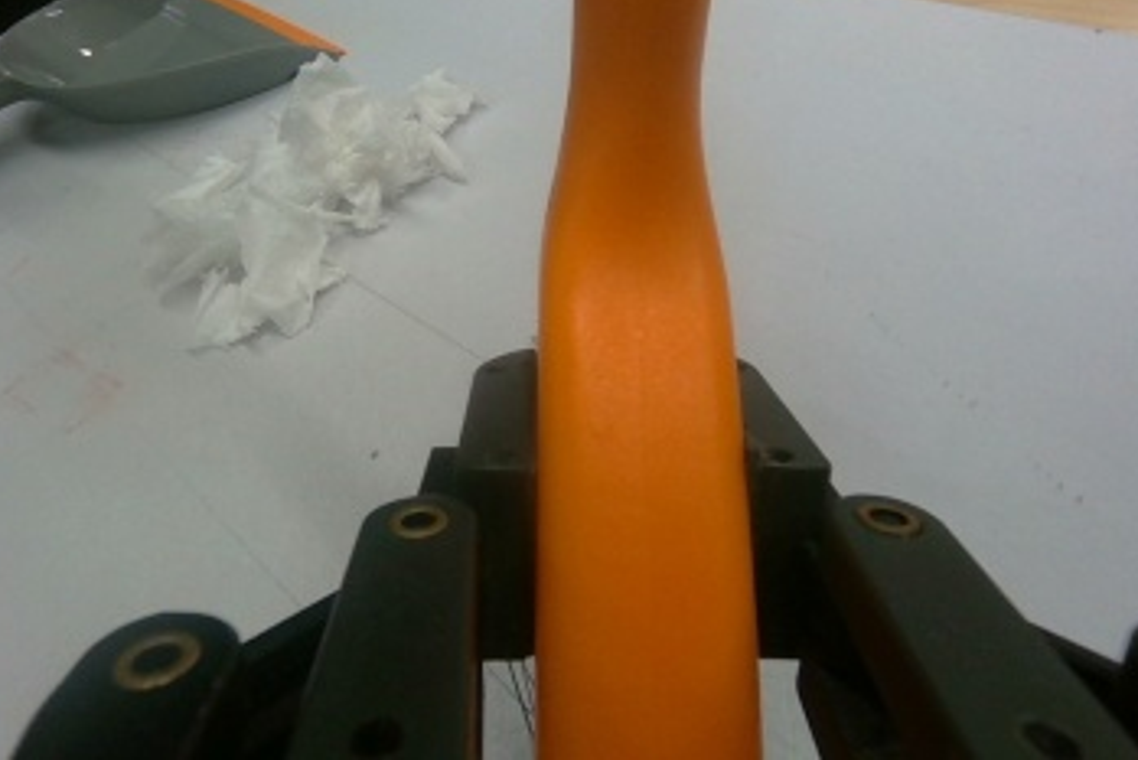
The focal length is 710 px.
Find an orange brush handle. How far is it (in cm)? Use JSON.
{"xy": [647, 578], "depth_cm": 6.9}
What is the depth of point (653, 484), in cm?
7.3
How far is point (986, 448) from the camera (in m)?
0.195
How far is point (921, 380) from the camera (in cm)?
21.2
